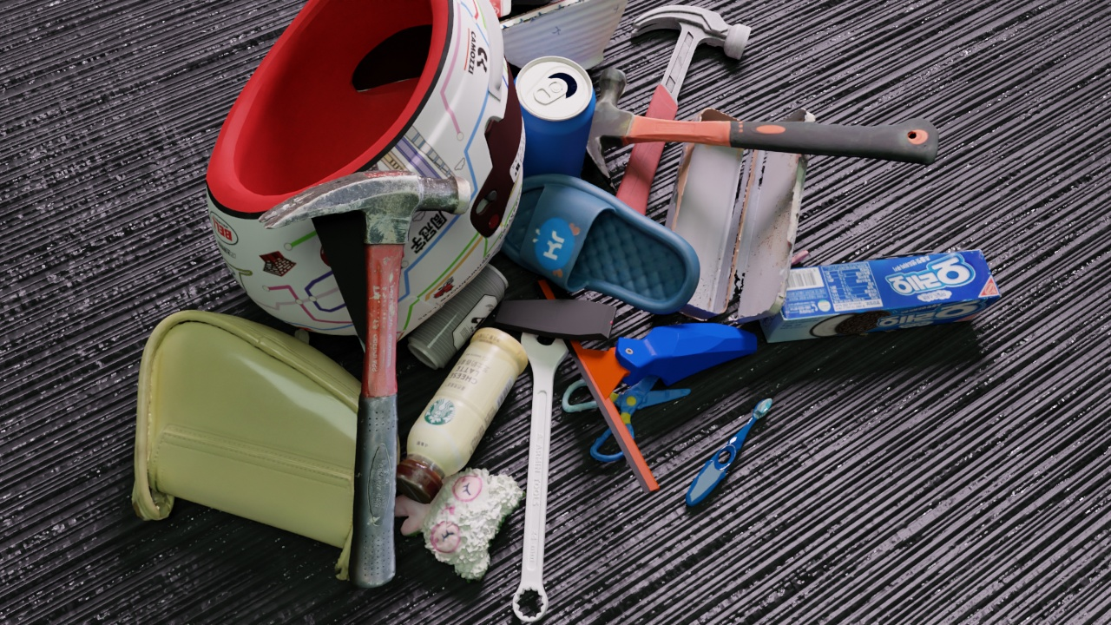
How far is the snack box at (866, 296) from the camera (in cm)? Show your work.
Edges: (761, 322), (1000, 293)
Real size across the view: about 23.8 cm
Apparent size = sqrt((1000 - 761)^2 + (322 - 293)^2) = 241 px
Focal length: about 800 px
Depth = focal length * real size / apparent size = 800 * 23.8 / 241 = 79.0 cm
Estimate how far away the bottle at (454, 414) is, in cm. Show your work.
Edges: (512, 335), (405, 495)
Real size across the view: about 16.7 cm
Apparent size = sqrt((512 - 405)^2 + (495 - 335)^2) = 192 px
Depth = focal length * real size / apparent size = 800 * 16.7 / 192 = 69.6 cm
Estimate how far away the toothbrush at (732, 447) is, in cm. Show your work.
Edges: (772, 403), (686, 502)
Real size across the view: about 12.2 cm
Apparent size = sqrt((772 - 686)^2 + (502 - 403)^2) = 131 px
Depth = focal length * real size / apparent size = 800 * 12.2 / 131 = 74.5 cm
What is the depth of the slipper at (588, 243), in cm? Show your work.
Edges: (519, 204), (691, 297)
Real size across the view: about 18.3 cm
Apparent size = sqrt((691 - 519)^2 + (297 - 204)^2) = 196 px
Depth = focal length * real size / apparent size = 800 * 18.3 / 196 = 74.7 cm
